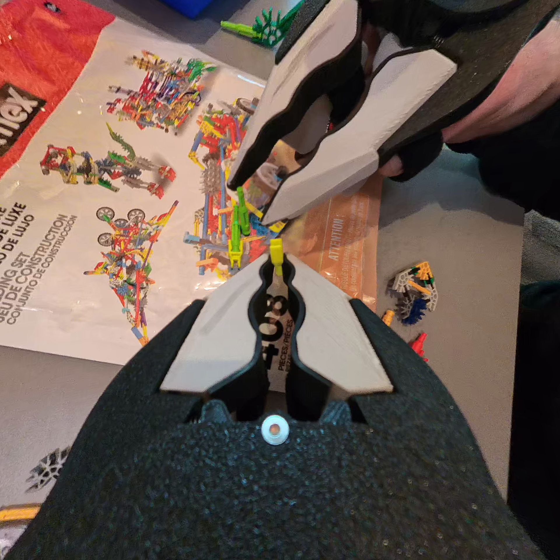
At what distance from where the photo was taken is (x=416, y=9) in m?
0.099

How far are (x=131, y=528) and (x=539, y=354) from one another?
35.7cm

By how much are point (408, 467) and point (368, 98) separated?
0.130m

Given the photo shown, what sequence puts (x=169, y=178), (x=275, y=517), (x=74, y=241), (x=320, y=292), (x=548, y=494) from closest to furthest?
1. (x=275, y=517)
2. (x=320, y=292)
3. (x=74, y=241)
4. (x=169, y=178)
5. (x=548, y=494)

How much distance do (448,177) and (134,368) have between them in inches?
11.81

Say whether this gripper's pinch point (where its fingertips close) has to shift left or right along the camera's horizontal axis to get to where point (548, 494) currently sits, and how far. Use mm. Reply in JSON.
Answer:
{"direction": "right", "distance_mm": 245}

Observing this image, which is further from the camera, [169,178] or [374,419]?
[169,178]

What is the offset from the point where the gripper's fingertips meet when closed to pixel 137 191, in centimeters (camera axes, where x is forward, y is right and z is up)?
(0.8, -9.7, 4.5)

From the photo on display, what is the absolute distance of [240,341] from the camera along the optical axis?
0.253 ft

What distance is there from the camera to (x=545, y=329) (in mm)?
249

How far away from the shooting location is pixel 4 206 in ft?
0.448

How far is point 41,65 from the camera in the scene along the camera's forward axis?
0.533 feet

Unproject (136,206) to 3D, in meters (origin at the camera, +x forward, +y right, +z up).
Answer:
(0.157, -0.096, 0.049)

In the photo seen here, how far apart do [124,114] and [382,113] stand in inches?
6.99

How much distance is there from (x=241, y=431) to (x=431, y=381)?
53 mm

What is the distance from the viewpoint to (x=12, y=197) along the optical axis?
0.139 metres

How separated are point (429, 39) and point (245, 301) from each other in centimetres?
13.3

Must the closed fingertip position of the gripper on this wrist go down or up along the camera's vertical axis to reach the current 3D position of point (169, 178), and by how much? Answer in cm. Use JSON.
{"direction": "up", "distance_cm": 5.7}

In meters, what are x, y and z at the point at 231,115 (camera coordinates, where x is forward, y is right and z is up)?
(0.188, -0.039, 0.131)

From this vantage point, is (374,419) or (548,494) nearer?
(374,419)

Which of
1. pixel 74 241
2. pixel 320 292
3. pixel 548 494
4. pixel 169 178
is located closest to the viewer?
pixel 320 292

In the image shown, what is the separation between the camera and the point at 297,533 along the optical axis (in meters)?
0.038

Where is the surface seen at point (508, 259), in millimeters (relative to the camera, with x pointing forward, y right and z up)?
(228, 221, 20)

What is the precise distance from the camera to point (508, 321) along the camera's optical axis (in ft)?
0.684

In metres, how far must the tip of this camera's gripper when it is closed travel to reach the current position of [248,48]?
0.211

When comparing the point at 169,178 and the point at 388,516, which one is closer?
the point at 388,516

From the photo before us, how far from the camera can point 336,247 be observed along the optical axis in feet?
0.563
